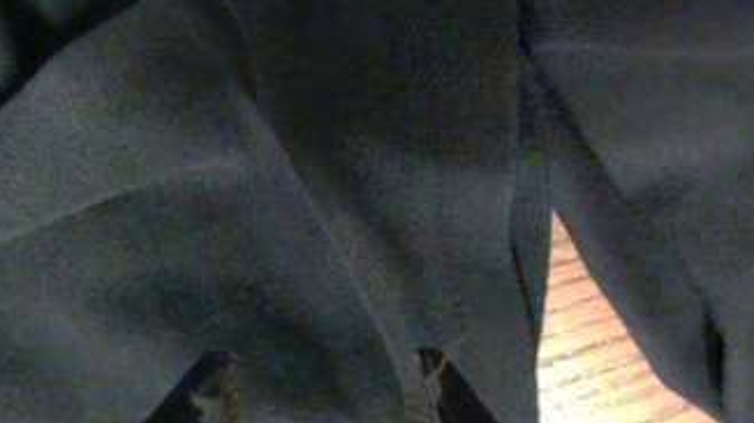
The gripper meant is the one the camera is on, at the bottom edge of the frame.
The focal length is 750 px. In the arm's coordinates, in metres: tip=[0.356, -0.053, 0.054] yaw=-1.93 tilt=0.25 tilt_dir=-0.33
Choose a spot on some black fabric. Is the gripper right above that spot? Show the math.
Black fabric: at (169, 70)
Where the gripper would land: (326, 275)
Gap right in the image ≈ -0.026 m
Gap up in the image ≈ 0.040 m
Image right, in the arm's axes = (cos(yaw), sin(yaw)) = (cos(-1.93), sin(-1.93)) = (-0.352, -0.936)
Image up, in the arm's axes = (-sin(yaw), cos(yaw)) = (0.936, -0.352)
Move = gap right × image right + gap up × image up = -0.026 × (-0.352, -0.936) + 0.040 × (0.936, -0.352) = (0.047, 0.010) m
New position = tip + move = (0.356, -0.053) + (0.047, 0.010) = (0.403, -0.043) m
Length of the move = √(0.047² + 0.010²) = 0.048 m
Lined up (within 0.02 m)? 0.048 ≥ 0.02, so no
